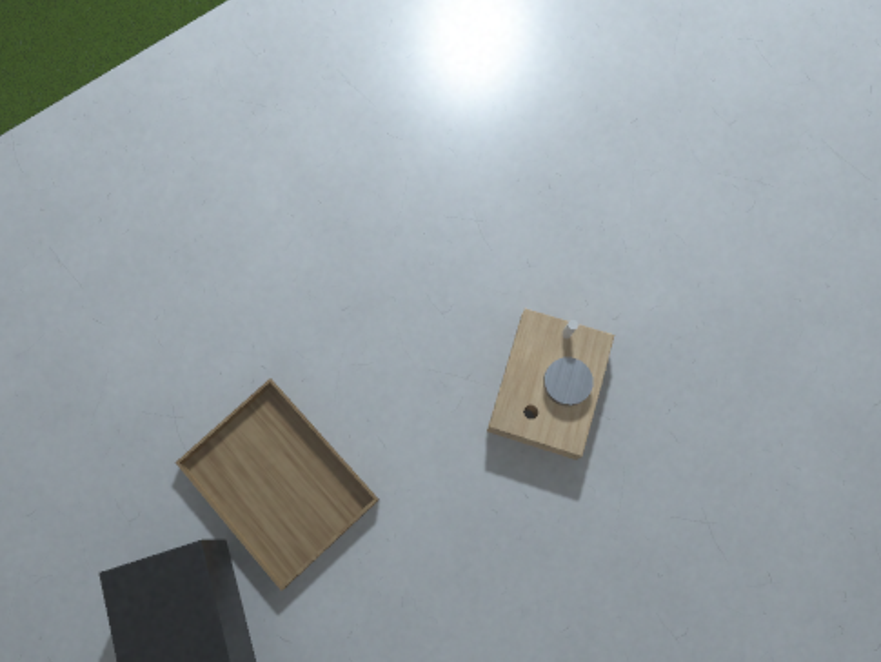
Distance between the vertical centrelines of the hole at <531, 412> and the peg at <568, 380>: 26 mm
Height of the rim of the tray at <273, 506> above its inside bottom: 8 mm
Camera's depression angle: 75°
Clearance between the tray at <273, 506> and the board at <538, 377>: 72 mm
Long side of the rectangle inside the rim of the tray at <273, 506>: 90 mm
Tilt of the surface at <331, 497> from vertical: 90°
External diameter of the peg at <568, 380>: 26 mm
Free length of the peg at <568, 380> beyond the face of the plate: 7 mm
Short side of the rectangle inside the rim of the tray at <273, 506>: 68 mm
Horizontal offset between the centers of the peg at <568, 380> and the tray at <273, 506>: 171 mm
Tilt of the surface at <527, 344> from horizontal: 1°
